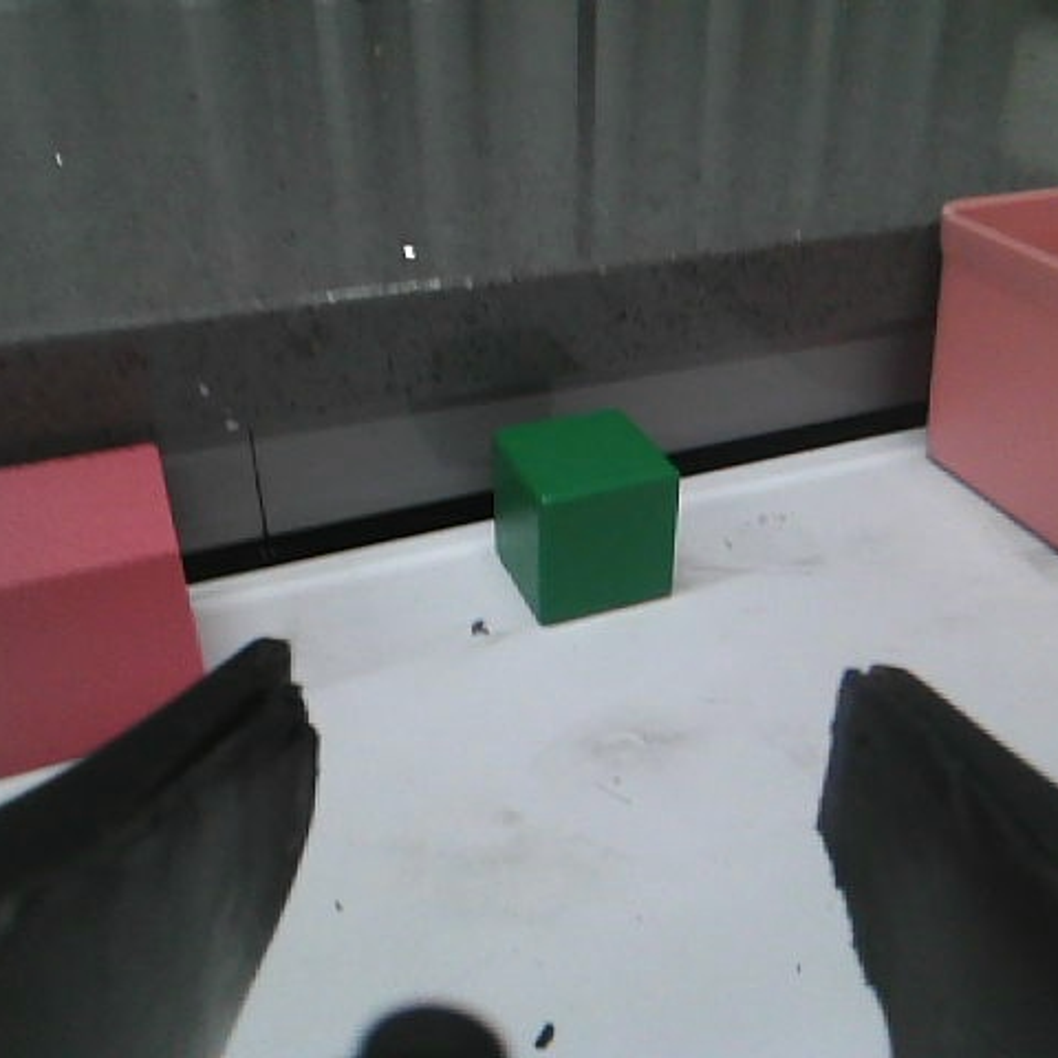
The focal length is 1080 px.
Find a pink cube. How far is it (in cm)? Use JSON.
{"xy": [54, 594], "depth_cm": 27.6}
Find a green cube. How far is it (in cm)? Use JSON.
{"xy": [583, 486], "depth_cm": 33.8}
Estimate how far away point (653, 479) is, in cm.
34.3
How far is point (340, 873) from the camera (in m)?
0.27
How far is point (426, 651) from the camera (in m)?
0.34
